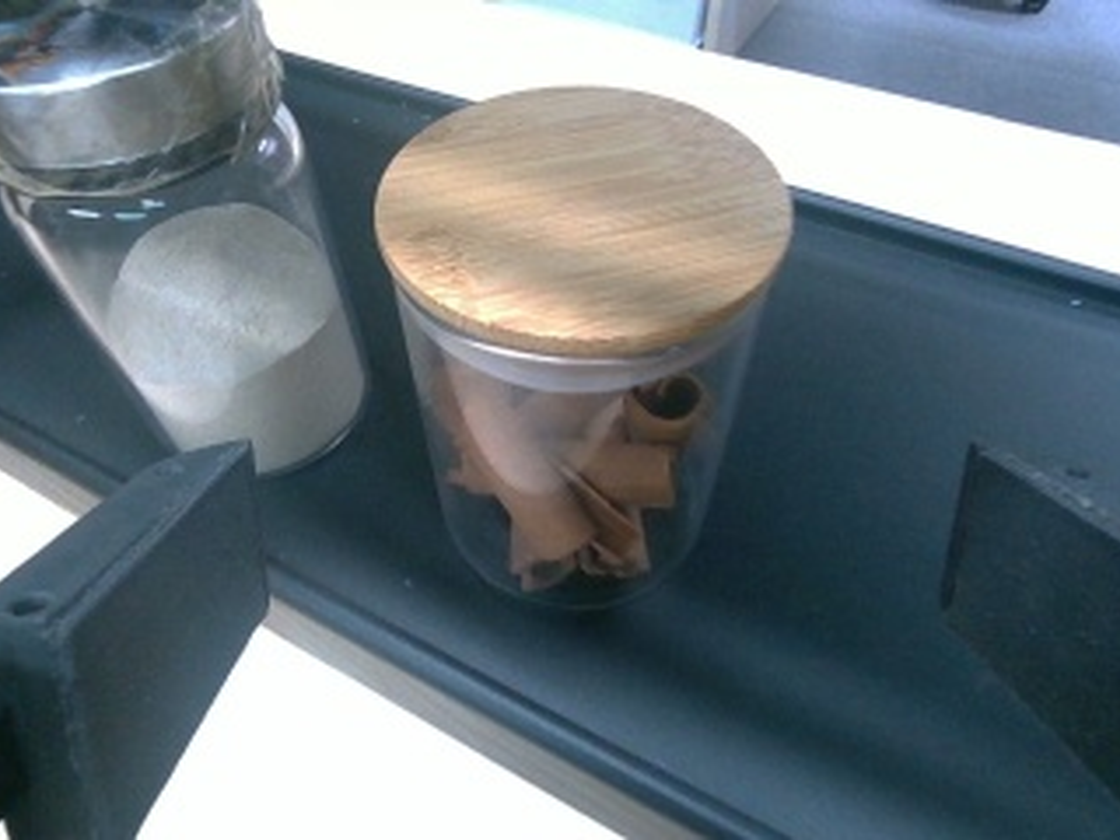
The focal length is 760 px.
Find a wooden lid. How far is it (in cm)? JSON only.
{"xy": [582, 208], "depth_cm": 12.3}
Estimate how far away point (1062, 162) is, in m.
0.295
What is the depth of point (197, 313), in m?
0.156
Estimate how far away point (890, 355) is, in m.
0.218
